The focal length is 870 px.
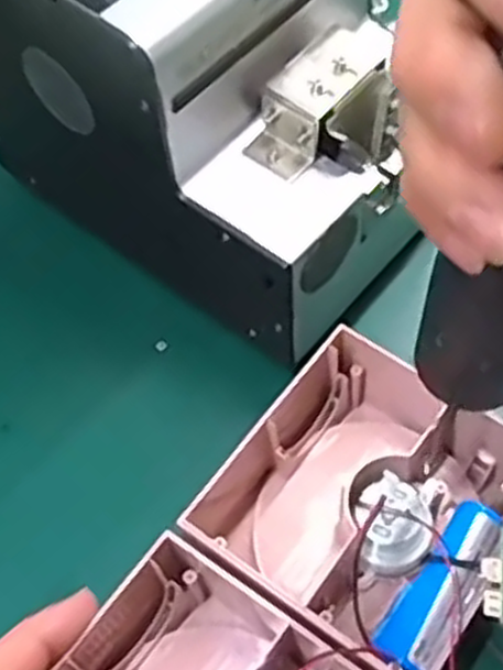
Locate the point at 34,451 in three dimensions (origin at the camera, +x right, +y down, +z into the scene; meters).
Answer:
(-0.092, 0.050, 0.379)

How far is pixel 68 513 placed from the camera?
0.373m

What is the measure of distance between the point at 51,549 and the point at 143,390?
7.7 cm

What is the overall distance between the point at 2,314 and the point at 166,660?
0.588ft

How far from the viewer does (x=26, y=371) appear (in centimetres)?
39.5

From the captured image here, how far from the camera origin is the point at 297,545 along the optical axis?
330 millimetres

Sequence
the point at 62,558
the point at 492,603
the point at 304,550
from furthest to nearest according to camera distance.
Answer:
the point at 62,558 > the point at 304,550 > the point at 492,603

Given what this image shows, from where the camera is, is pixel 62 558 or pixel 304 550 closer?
pixel 304 550

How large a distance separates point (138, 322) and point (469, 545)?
178 mm

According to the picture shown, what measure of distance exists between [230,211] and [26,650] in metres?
0.164

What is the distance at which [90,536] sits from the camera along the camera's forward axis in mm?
371

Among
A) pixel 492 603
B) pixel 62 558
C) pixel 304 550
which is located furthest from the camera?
pixel 62 558

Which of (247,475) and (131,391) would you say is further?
(131,391)

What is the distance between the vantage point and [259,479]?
34.6 centimetres

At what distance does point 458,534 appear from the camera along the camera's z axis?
1.023 ft

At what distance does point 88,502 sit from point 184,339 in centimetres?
8.1

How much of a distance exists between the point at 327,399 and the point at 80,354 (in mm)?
116

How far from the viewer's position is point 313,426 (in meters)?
0.352

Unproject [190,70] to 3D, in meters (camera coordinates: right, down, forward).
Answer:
(-0.020, -0.088, 0.298)

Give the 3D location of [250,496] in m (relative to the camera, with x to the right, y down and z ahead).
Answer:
(0.000, 0.064, 0.343)

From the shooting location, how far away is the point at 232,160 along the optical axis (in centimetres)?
33.3

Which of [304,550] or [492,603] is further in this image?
[304,550]

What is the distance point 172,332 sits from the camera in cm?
39.4
